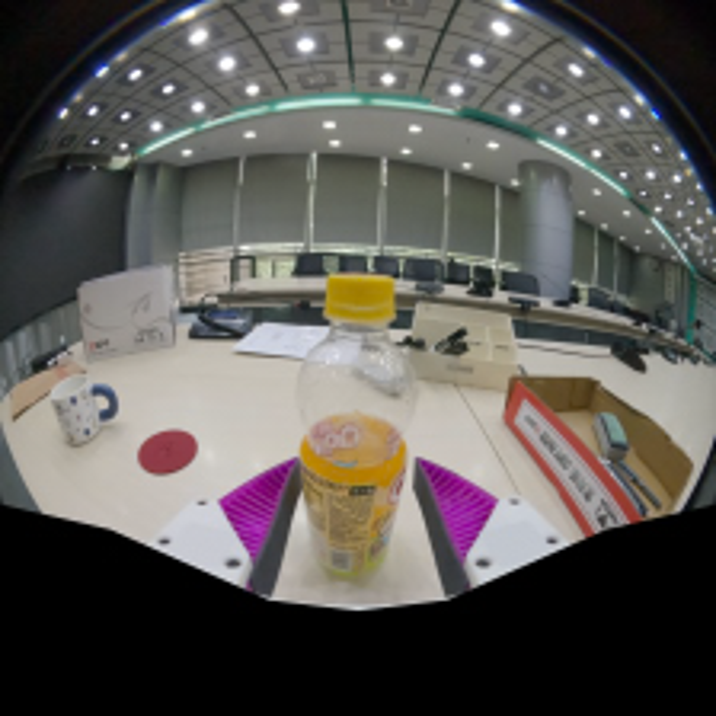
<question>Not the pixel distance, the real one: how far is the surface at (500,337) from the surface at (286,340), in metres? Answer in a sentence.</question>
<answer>The straight-line distance between the surface at (500,337) and the surface at (286,340) is 0.505 metres.</answer>
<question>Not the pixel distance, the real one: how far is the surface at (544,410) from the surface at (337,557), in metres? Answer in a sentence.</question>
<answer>The straight-line distance between the surface at (544,410) and the surface at (337,557) is 0.292 metres.</answer>
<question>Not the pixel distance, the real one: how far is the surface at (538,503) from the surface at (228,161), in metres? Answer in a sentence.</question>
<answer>The straight-line distance between the surface at (538,503) and the surface at (228,161) is 6.192 metres.</answer>
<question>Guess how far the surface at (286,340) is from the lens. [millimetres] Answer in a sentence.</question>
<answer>Relative to the camera, the surface at (286,340) sits at a depth of 690 millimetres.</answer>
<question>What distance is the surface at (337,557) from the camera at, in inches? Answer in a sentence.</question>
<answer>In camera coordinates, the surface at (337,557) has a depth of 6.0 inches.</answer>
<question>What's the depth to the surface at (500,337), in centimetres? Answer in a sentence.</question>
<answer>The distance from the camera to the surface at (500,337) is 53.1 centimetres.</answer>
